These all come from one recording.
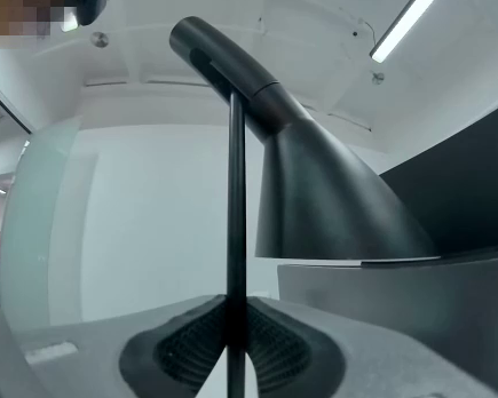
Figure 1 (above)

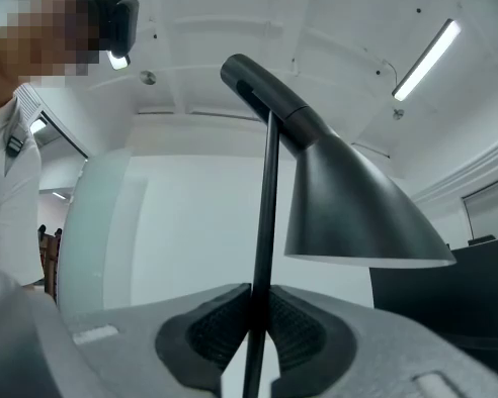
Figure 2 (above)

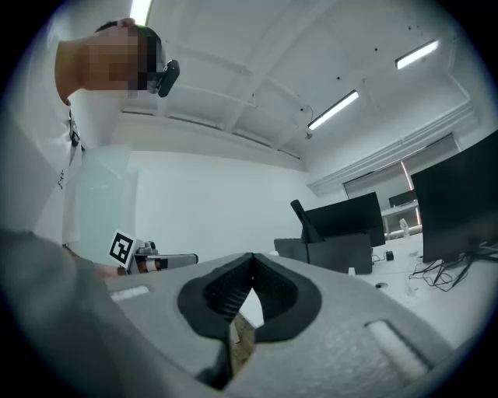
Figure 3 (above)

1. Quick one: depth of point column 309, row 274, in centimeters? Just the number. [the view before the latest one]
142.3
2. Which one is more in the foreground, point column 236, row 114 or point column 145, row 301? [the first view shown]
point column 236, row 114
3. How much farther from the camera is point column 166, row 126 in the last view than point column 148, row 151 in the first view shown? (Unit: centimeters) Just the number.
32.4
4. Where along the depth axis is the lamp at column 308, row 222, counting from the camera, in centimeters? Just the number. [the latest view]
55.5
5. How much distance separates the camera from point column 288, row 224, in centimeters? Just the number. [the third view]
247.5
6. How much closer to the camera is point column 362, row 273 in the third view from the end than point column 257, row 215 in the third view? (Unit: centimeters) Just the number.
186.0
